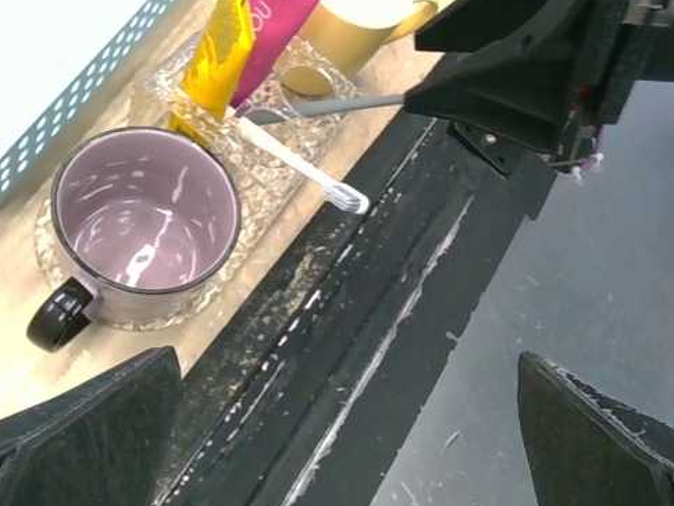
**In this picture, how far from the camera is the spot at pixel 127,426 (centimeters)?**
11.8 cm

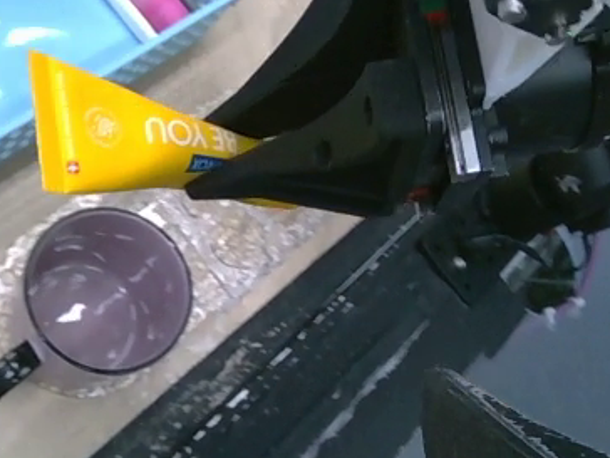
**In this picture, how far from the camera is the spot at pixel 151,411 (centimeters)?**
44.7 cm

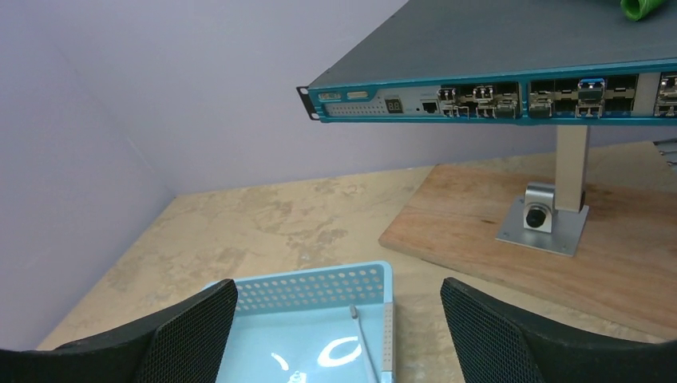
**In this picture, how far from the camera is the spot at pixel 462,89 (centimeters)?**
27.0 cm

